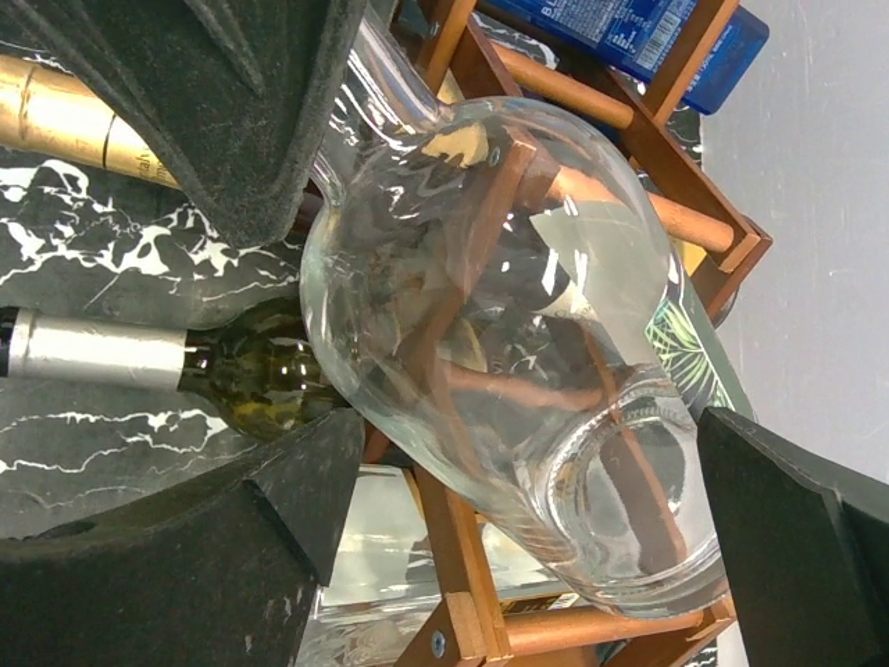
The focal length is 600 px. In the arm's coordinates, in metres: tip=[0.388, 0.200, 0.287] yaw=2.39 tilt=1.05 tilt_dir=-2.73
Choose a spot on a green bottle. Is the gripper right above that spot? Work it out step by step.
Green bottle: pixel (99, 346)
Going straight down, the gripper lands at: (276, 388)
Gap right in the image ≈ -0.088 m
Gap up in the image ≈ 0.021 m
Image right, in the arm's axes = (cos(yaw), sin(yaw)) = (cos(2.39), sin(2.39)) = (-0.731, 0.683)
Image up, in the arm's axes = (-sin(yaw), cos(yaw)) = (-0.683, -0.731)
Move = gap right × image right + gap up × image up = -0.088 × (-0.731, 0.683) + 0.021 × (-0.683, -0.731) = (0.050, -0.075) m
Goal = tip + move = (0.388, 0.200) + (0.050, -0.075) = (0.438, 0.125) m
Distance to move = √(0.050² + (-0.075)²) = 0.090 m
Lined up (within 0.02 m)? 0.090 ≥ 0.02, so no
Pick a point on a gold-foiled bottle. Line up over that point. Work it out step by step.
Gold-foiled bottle: pixel (43, 104)
Going straight down, the gripper lands at: (276, 388)
Gap right in the image ≈ -0.105 m
Gap up in the image ≈ 0.098 m
Image right, in the arm's axes = (cos(yaw), sin(yaw)) = (cos(2.39), sin(2.39)) = (-0.731, 0.683)
Image up, in the arm's axes = (-sin(yaw), cos(yaw)) = (-0.683, -0.731)
Move = gap right × image right + gap up × image up = -0.105 × (-0.731, 0.683) + 0.098 × (-0.683, -0.731) = (0.010, -0.143) m
Goal = tip + move = (0.388, 0.200) + (0.010, -0.143) = (0.398, 0.057) m
Distance to move = √(0.010² + (-0.143)²) = 0.143 m
Lined up already (within 0.02 m)? 0.143 ≥ 0.02, so no
